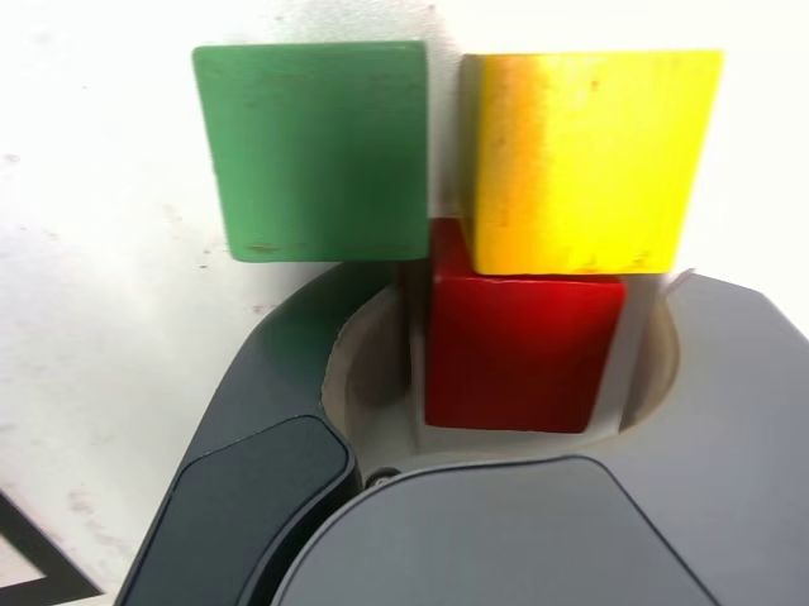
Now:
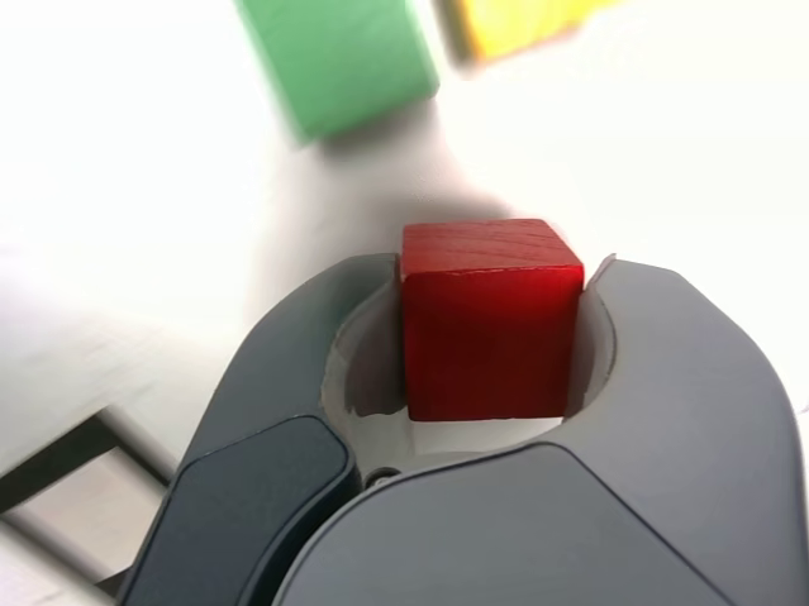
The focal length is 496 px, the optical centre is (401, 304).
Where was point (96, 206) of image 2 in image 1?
out of view
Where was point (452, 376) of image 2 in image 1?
moved
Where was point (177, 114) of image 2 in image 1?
[98, 154]
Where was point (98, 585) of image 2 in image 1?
out of view
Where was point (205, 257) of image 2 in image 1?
[102, 321]
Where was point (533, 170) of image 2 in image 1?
hidden
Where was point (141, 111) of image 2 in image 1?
[49, 137]
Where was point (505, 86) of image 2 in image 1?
hidden
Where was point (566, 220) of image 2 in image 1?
hidden
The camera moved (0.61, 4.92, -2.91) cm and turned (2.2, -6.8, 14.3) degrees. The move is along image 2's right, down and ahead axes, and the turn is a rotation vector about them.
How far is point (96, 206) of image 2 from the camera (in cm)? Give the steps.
In image 1: out of view, so can't triangulate
Estimated depth ≈ 18.0 cm
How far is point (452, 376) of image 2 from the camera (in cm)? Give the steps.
In image 1: it moved, so can't triangulate
Estimated depth ≈ 11.4 cm
